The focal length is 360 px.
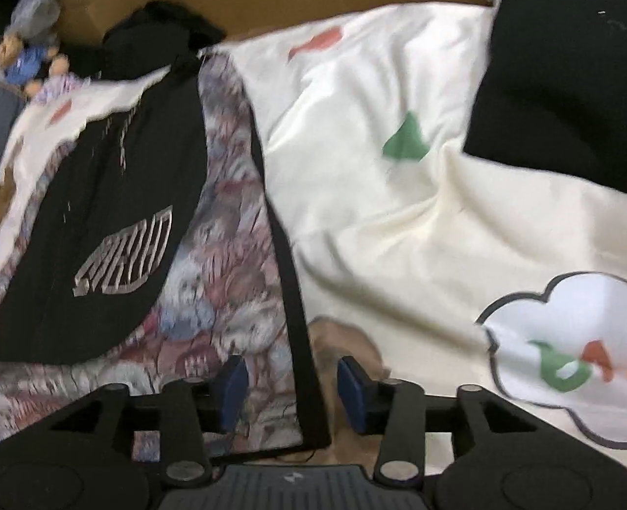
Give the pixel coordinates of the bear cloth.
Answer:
[225,290]

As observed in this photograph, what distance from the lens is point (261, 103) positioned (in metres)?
0.342

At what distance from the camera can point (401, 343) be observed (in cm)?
18.0

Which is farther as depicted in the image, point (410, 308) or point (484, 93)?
point (484, 93)

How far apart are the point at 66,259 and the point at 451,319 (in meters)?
0.375

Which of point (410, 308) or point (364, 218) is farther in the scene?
point (364, 218)

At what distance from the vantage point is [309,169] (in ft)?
0.872

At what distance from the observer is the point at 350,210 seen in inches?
9.25

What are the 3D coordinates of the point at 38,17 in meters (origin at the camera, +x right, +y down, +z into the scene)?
(-0.664, -0.610, 0.559)

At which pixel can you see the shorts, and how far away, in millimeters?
(112, 221), 318 millimeters

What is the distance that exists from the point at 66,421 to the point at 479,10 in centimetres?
47.4

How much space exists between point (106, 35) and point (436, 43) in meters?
0.666

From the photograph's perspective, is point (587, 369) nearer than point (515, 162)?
Yes

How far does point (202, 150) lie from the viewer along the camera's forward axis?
0.307m

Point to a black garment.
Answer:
(592, 69)

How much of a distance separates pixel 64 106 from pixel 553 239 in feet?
2.738

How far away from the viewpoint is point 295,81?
0.347m

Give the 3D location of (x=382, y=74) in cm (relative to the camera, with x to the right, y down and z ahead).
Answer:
(6.4, -16.5, 30.1)

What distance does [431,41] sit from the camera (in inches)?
11.73

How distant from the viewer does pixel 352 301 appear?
194 mm
